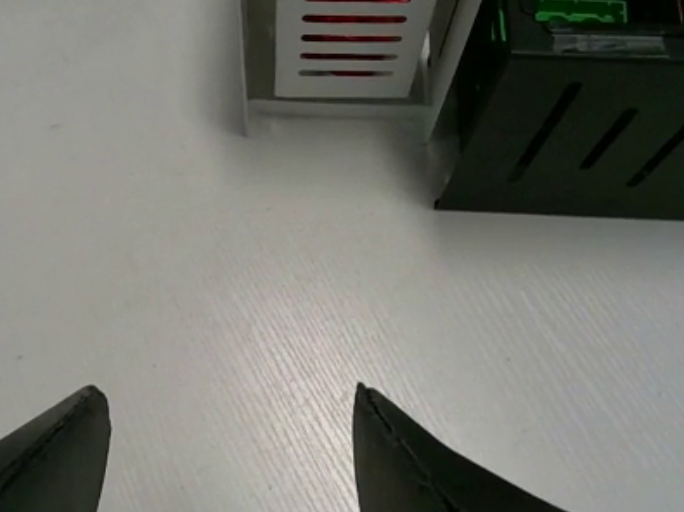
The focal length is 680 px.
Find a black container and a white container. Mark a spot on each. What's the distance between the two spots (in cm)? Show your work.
Black container: pixel (651, 101), depth ≈ 28.7 cm
White container: pixel (324, 54), depth ≈ 35.1 cm
Gap across the image ≈ 14.1 cm
Depth gap = 35.1 - 28.7 = 6.4 cm
Total distance = √(gap across the image² + depth gap²) = √(14.1² + 6.4²) = 15.5 cm
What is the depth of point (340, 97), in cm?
39.0
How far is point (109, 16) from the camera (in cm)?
43.4
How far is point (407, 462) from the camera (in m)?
0.10
